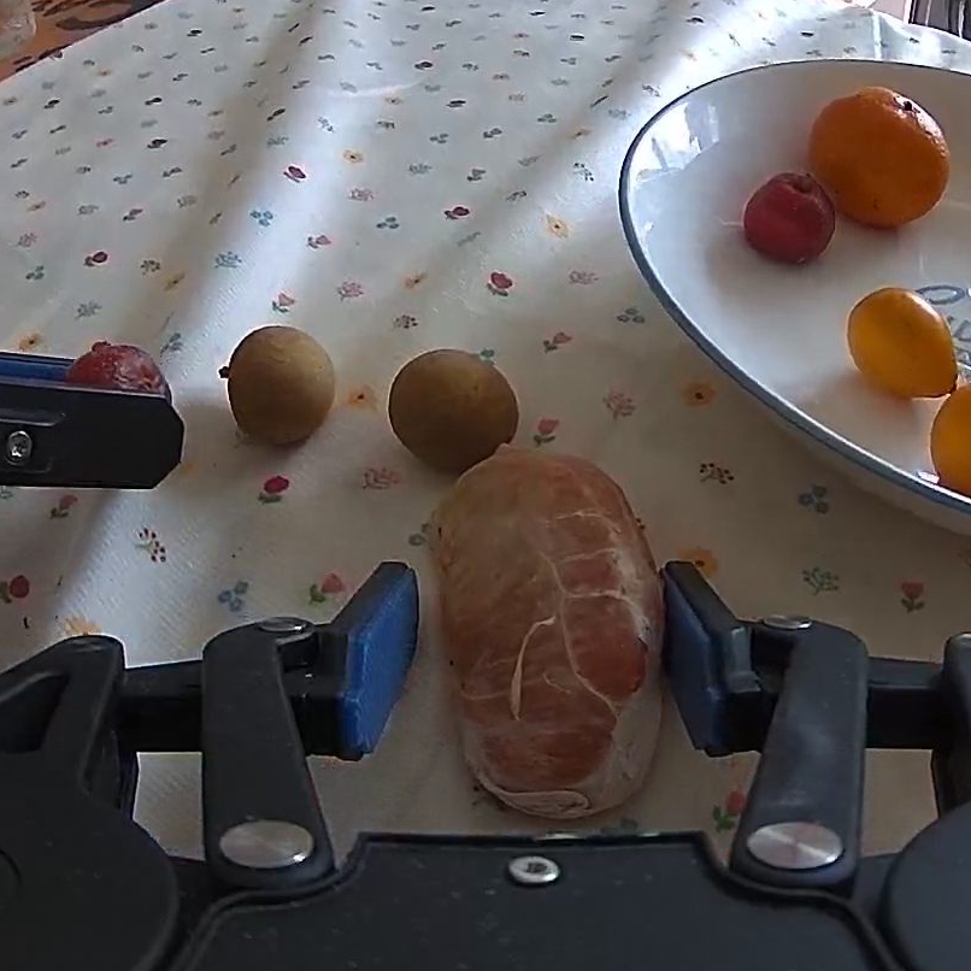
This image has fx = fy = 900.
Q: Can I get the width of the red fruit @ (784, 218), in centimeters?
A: ~2.5 cm
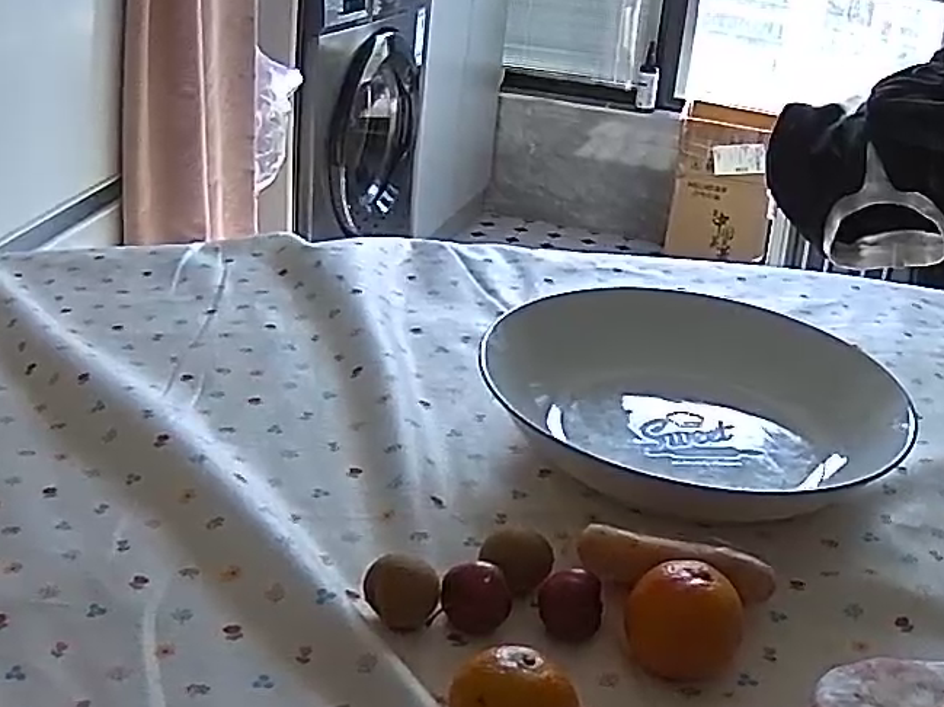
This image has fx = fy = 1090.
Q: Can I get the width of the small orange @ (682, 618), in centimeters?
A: ~4.2 cm
